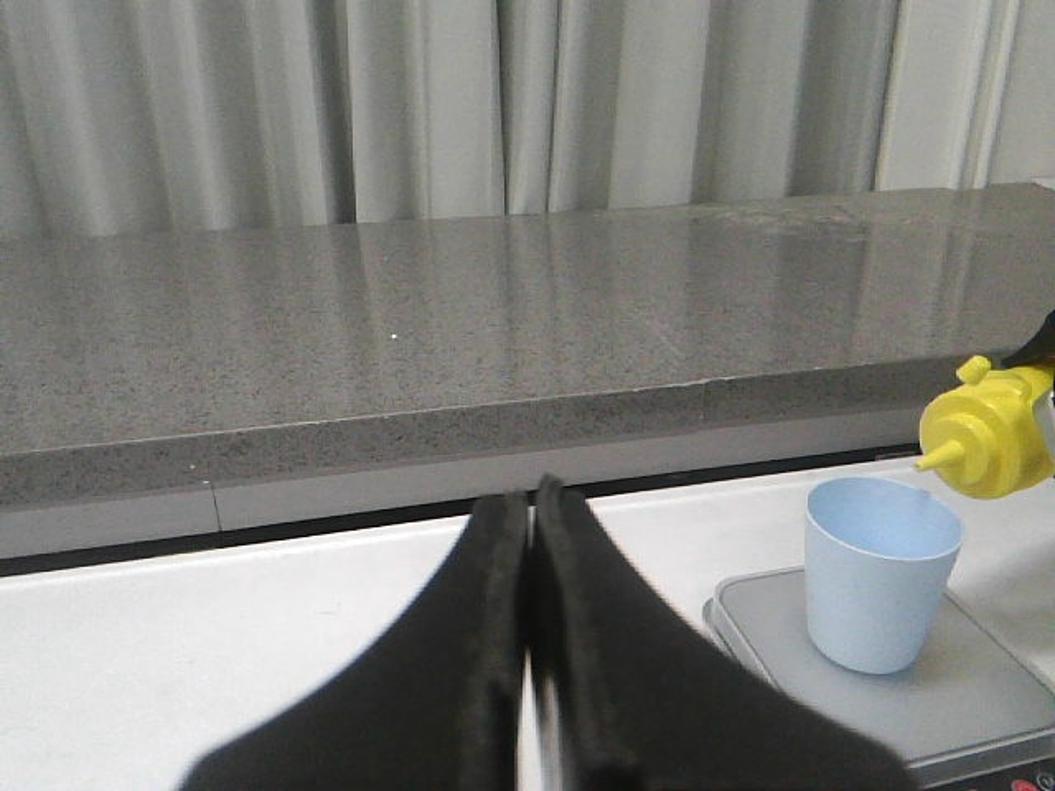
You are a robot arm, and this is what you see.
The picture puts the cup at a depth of 44.7 centimetres.
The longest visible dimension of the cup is 10.0 centimetres.
